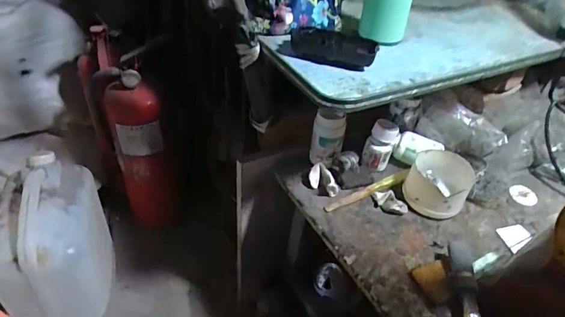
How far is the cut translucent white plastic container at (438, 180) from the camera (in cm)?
61.3
